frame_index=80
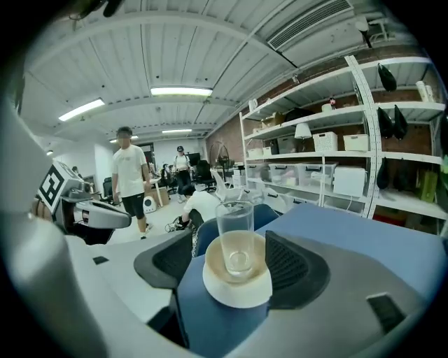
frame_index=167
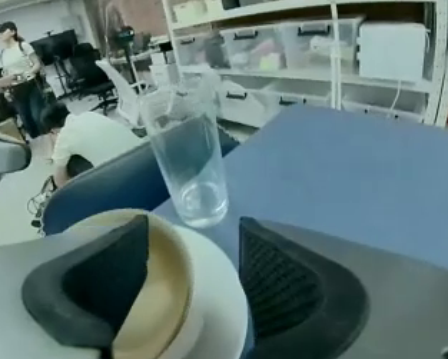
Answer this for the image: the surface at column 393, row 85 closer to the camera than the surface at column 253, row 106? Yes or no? Yes.
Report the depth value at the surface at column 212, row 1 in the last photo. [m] Its depth is about 1.3 m.
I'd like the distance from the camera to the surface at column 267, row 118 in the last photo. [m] 1.5 m.
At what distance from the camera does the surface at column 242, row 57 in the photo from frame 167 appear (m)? It's roughly 1.3 m from the lens.
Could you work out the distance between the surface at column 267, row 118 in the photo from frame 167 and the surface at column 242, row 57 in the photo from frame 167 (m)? That's roughly 0.5 m.
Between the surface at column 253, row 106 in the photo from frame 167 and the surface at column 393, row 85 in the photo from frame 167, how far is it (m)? My estimate is 0.9 m.
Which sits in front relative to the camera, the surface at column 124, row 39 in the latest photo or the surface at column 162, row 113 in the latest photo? the surface at column 162, row 113 in the latest photo
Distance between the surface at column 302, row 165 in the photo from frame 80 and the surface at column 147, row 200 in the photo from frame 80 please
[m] Just about 3.1 m.
